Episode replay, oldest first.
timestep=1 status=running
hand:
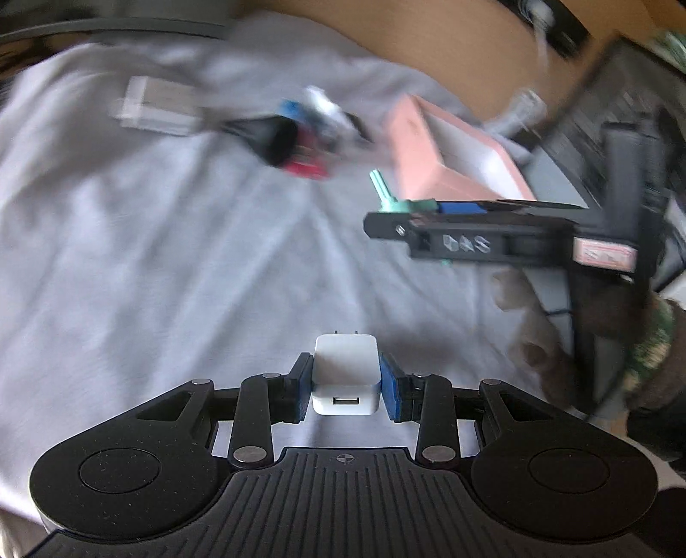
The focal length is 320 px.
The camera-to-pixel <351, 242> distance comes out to 0.26 m.
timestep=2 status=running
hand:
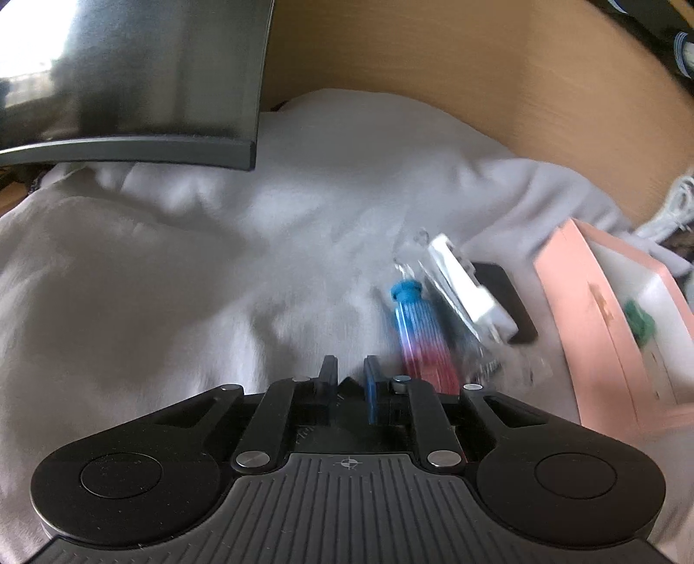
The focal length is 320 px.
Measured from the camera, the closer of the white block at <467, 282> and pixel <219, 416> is pixel <219, 416>.
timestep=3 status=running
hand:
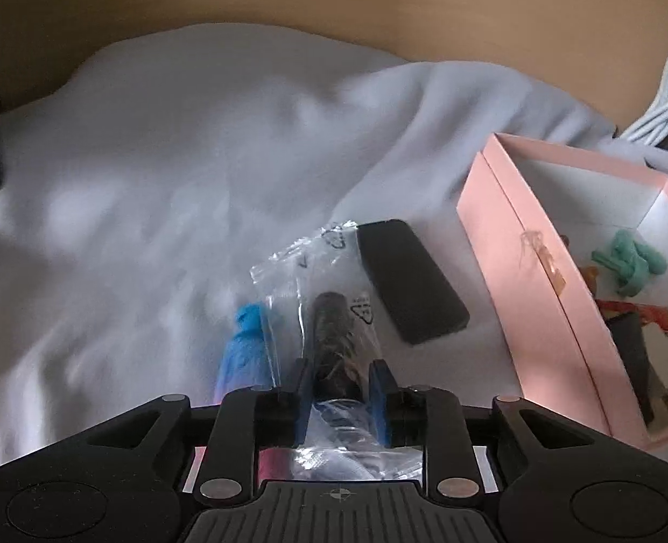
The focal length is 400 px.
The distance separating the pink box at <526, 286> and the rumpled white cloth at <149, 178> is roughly 0.21 m.
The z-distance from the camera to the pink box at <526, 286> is 0.19 m.
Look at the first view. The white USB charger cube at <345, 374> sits 0.13 m from the camera.
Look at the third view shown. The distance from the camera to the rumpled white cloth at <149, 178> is 0.20 m.
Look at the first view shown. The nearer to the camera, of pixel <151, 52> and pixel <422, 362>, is pixel <422, 362>.
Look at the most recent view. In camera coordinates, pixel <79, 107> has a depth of 0.18 m.
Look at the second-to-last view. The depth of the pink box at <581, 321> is 0.21 m.
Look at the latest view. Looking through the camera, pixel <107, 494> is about 0.05 m away.
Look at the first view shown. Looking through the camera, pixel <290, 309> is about 0.20 m away.
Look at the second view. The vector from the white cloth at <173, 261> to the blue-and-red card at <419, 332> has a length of 0.17 m.
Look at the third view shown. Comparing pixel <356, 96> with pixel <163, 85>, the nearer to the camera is pixel <163, 85>.
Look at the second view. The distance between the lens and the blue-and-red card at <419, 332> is 0.19 m.
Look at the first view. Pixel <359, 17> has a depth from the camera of 0.36 m.
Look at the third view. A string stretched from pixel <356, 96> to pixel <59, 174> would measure 0.18 m.
